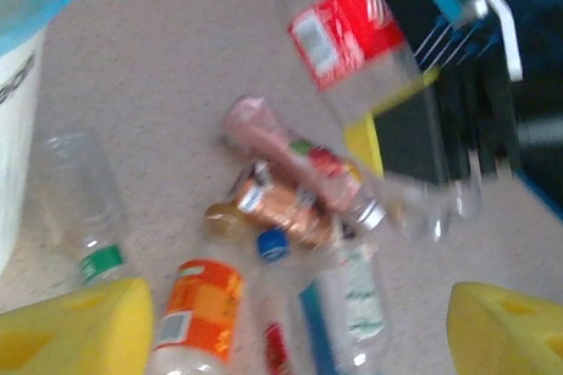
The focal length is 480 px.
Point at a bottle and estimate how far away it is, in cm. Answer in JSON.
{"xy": [189, 354], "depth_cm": 34.3}
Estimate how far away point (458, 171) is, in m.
0.253
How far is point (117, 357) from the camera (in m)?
0.078
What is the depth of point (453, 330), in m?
0.091
